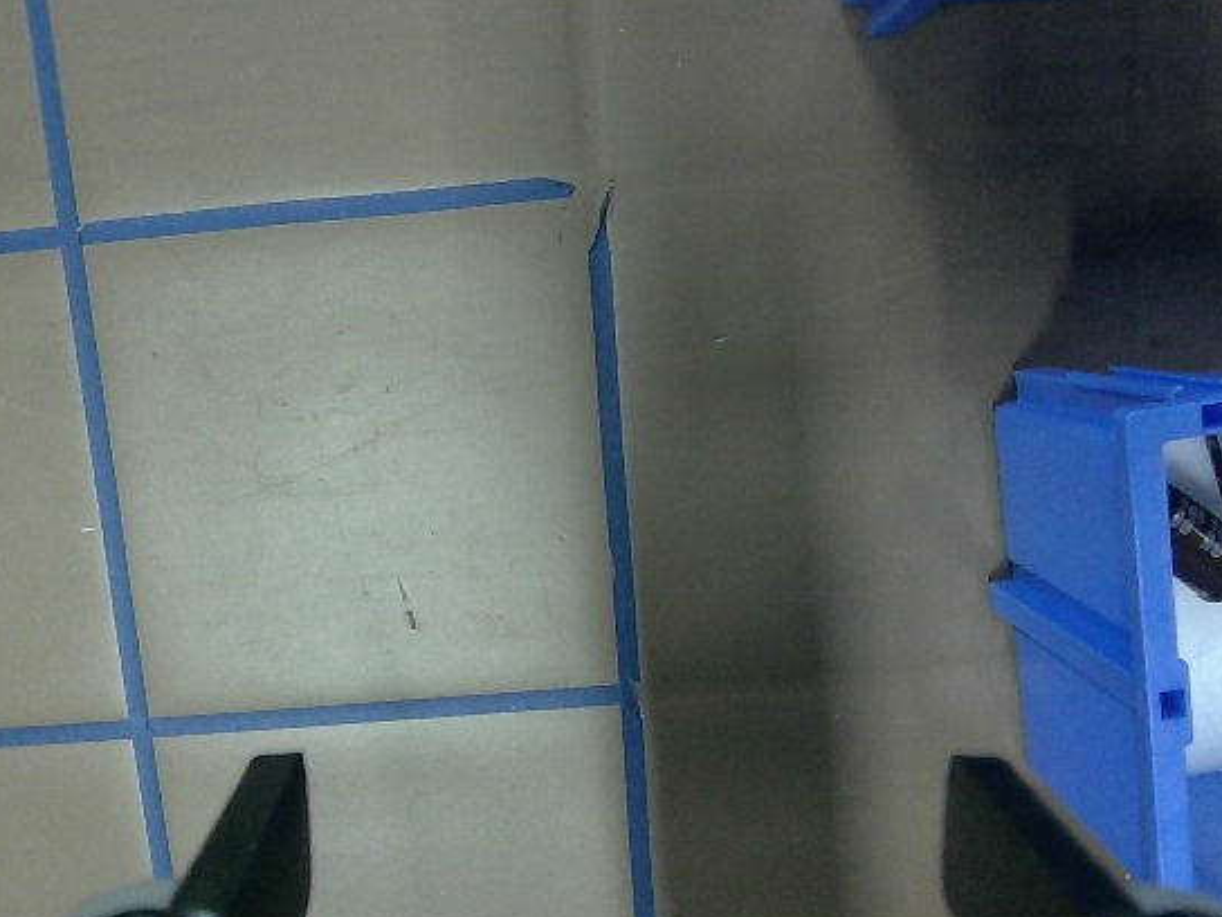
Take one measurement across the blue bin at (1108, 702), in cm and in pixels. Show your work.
True size ≈ 18.4 cm
Edge pixels: (1111, 376), (1111, 848)
Apparent size = 848 - 376 = 472 px
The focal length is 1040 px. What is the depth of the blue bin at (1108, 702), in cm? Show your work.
Distance from the camera = focal length × true size / apparent size = 1040 × 18.4 / 472 = 40.5 cm
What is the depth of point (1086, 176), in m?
0.46
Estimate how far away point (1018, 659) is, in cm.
48.9
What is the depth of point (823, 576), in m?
0.49
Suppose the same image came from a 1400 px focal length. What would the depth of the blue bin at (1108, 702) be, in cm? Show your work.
Distance from the camera = focal length × true size / apparent size = 1400 × 18.4 / 472 = 54.6 cm
